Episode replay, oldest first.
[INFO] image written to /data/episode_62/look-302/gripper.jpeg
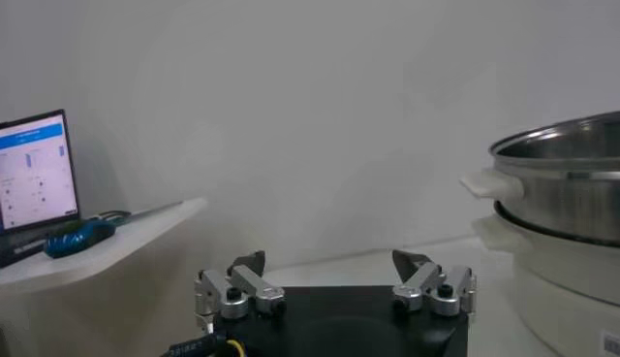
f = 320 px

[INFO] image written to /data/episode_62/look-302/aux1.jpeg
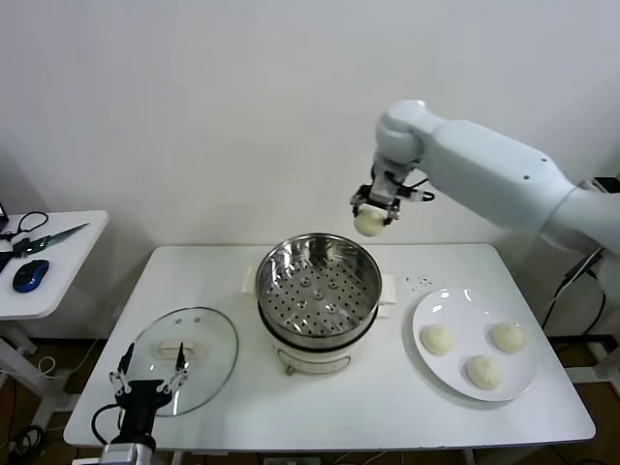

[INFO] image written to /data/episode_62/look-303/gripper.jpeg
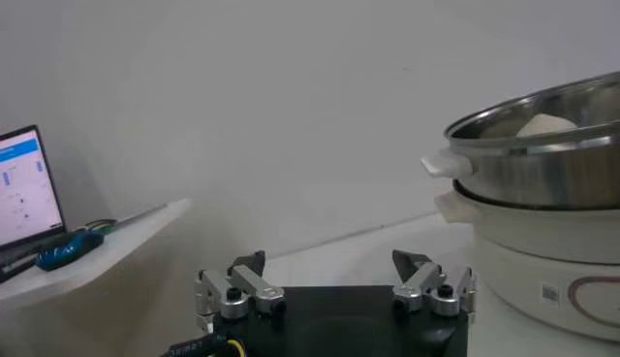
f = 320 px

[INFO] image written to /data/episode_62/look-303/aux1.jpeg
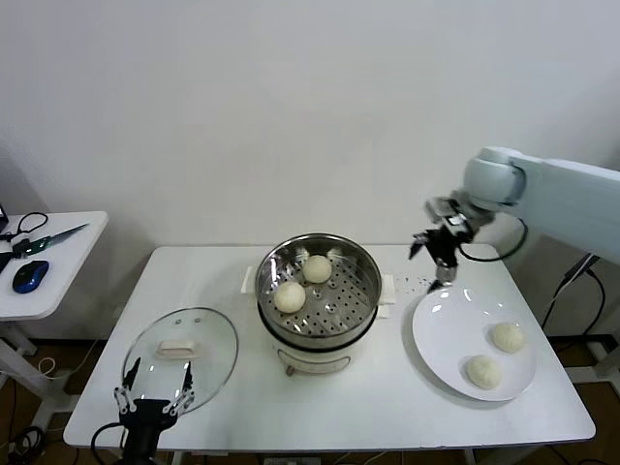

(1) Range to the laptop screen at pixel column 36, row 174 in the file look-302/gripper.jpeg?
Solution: 0.678 metres
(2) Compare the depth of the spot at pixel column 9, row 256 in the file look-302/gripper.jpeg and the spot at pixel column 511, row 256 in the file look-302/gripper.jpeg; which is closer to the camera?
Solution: the spot at pixel column 9, row 256 in the file look-302/gripper.jpeg
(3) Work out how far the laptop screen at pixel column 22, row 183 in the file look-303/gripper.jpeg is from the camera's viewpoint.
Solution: 0.681 metres
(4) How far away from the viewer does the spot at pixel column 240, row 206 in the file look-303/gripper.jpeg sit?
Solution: 0.745 metres
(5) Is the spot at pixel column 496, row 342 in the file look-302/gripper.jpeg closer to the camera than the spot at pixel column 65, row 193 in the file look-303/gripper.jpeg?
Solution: yep
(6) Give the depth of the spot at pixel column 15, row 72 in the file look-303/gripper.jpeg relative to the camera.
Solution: 0.711 metres
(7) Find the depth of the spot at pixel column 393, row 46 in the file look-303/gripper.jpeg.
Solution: 0.641 metres
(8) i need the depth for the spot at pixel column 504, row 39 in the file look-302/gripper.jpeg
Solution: 0.586 metres
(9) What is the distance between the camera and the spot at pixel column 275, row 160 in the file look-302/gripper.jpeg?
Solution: 0.691 metres
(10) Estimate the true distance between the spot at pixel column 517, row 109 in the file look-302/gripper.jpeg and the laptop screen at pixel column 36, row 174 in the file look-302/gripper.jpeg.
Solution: 0.996 metres
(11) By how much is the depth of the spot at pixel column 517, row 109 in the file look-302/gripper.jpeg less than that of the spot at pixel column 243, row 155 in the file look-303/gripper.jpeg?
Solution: 0.109 metres
